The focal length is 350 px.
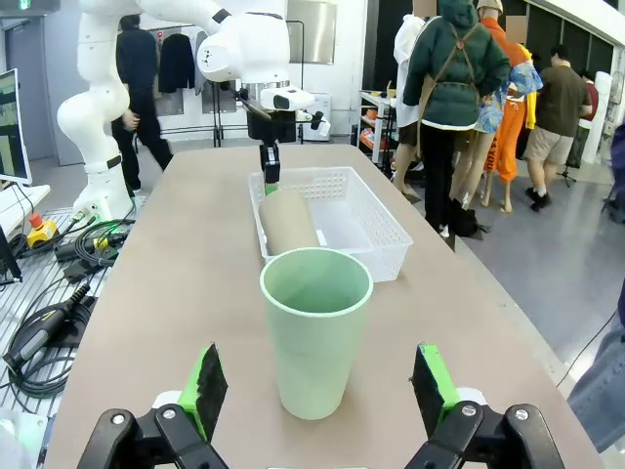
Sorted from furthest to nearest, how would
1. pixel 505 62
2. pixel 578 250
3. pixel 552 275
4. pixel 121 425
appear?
pixel 578 250 → pixel 552 275 → pixel 505 62 → pixel 121 425

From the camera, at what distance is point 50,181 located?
3.012 m

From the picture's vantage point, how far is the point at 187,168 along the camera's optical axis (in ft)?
2.966

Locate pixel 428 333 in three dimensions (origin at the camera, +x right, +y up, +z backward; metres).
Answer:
(0.146, -0.116, -0.438)

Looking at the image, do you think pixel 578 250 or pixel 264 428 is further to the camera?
pixel 578 250

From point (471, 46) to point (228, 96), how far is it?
9.123 feet

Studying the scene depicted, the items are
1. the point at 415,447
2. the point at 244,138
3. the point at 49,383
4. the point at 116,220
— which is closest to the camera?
the point at 415,447

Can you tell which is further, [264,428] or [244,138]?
[244,138]

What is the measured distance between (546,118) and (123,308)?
3.169 meters

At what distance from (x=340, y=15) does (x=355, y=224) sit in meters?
3.679

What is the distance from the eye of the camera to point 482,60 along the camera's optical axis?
5.510 feet

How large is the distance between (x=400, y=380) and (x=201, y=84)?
3.895 meters

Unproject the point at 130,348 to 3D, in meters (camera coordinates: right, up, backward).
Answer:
(-0.233, -0.130, -0.390)

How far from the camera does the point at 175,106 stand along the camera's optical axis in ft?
11.748

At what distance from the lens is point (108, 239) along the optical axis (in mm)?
811

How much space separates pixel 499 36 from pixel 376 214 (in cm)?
190.1

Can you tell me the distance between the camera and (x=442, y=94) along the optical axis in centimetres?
174.3

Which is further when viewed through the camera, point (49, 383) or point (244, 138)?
point (244, 138)

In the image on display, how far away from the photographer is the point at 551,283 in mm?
1911

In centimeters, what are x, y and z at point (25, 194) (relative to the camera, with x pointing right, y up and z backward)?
(-103.3, 17.6, -94.8)

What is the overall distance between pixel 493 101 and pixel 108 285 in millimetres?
2273

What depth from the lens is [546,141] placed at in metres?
2.506

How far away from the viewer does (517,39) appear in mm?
2162
